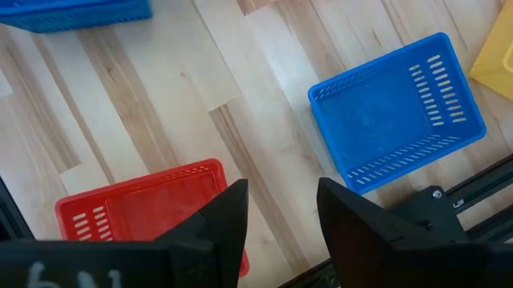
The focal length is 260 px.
Along the approach axis, how far is the red basket at x=140, y=211 ahead of the jaws? Give it in cm. 15.3
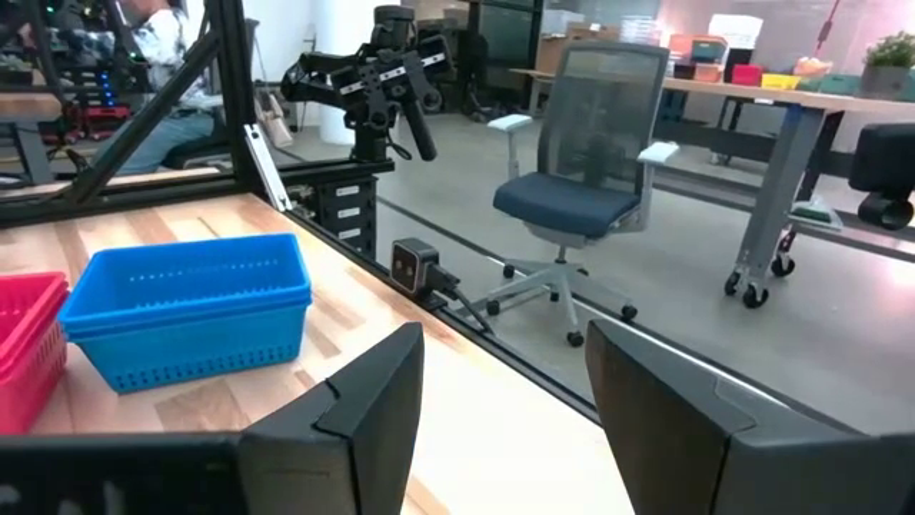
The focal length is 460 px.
Along the approach axis, how far is the red basket at x=26, y=351 ahead of the jaws? Give it in cm. 14.5
